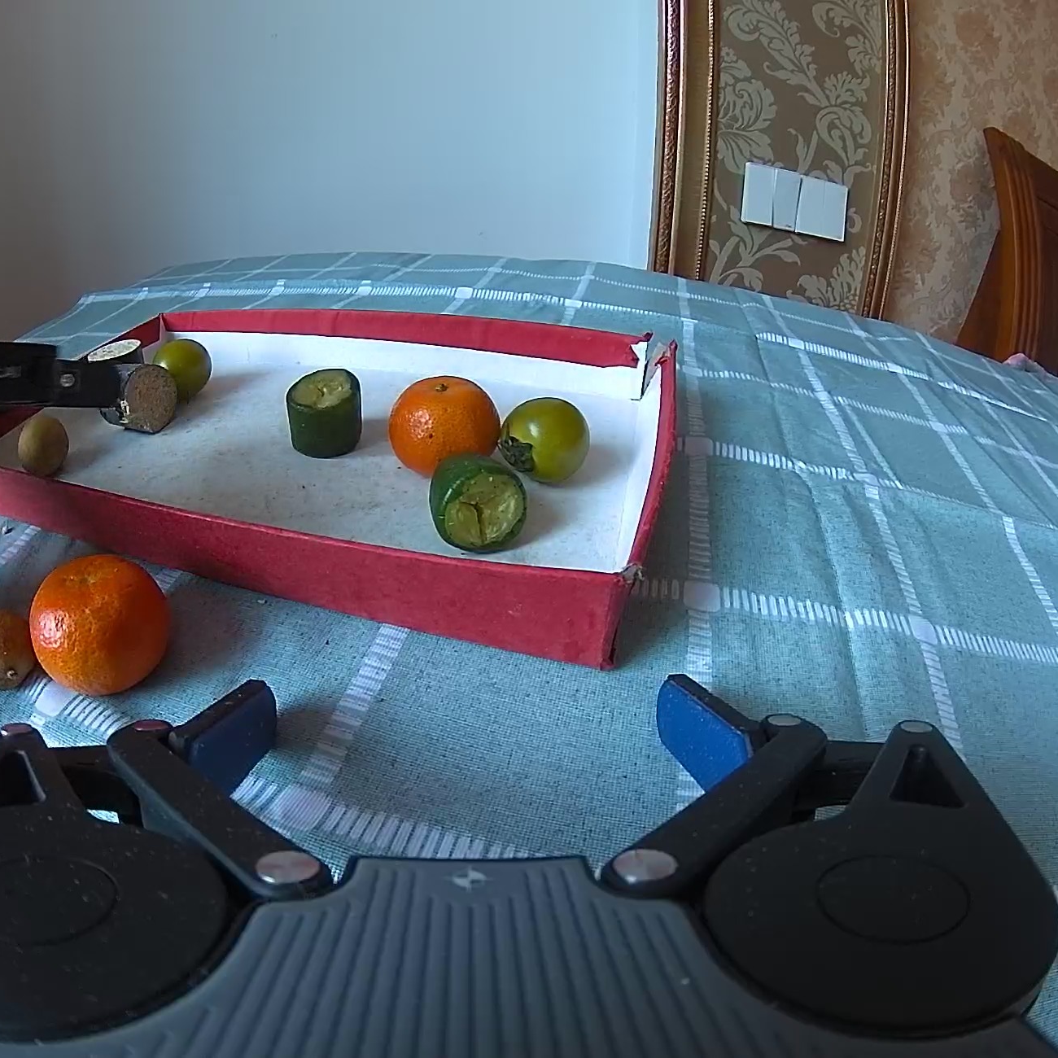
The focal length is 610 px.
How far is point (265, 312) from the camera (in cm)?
33.0
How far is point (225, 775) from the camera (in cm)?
9.9
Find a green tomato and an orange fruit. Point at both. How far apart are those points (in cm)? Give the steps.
Green tomato: at (544, 435), depth ≈ 21.8 cm
Orange fruit: at (100, 618), depth ≈ 14.1 cm
Gap across the image ≈ 13.9 cm
Depth gap = 21.8 − 14.1 = 7.7 cm
Straight-line distance = √(gap across the image² + depth gap²) = √(13.9² + 7.7²) = 15.9 cm
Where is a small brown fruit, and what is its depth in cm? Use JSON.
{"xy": [1, 655], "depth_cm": 14.3}
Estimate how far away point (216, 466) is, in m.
0.249
